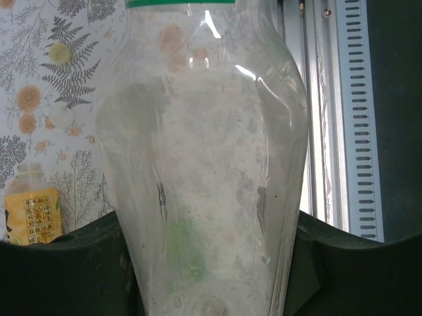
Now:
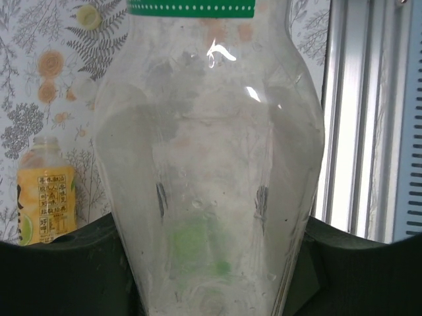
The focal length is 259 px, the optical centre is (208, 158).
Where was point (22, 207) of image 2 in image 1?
[11, 230]
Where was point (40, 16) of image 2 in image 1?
[16, 56]
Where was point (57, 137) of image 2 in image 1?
[39, 163]
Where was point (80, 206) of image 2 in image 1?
[66, 224]
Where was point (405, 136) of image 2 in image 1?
[347, 128]
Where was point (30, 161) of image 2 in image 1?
[15, 187]
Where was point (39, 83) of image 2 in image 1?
[20, 116]
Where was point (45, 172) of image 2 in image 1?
[30, 195]
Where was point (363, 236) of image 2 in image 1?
hidden
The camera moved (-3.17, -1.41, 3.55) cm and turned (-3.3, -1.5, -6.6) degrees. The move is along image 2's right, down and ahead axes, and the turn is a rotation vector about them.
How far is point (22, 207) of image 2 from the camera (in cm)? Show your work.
Same point in image 1: (11, 230)
Lens distortion: small
Corrected for the turn = (11, 230) rotated by (3.3, 1.5, 6.6) degrees = (18, 191)
Shift in y = 191 − 207 = -16 px
Pixels from centre = 191 − 158 = 33 px
Depth = (focal length × move down − pixels from centre × move ahead) / shift = (259 × (-1.41) − 33 × 3.55) / (-16) = (-365.19 − 117.15) / (-16) = -482.34 / (-16) = 30.1 cm
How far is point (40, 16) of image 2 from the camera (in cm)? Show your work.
Same point in image 1: (16, 56)
Lens distortion: small
Corrected for the turn = (16, 56) rotated by (3.3, 1.5, 6.6) degrees = (35, 19)
Shift in x = 35 − 40 = -5 px, too small to triangulate
Estimated depth ≈ 37.1 cm
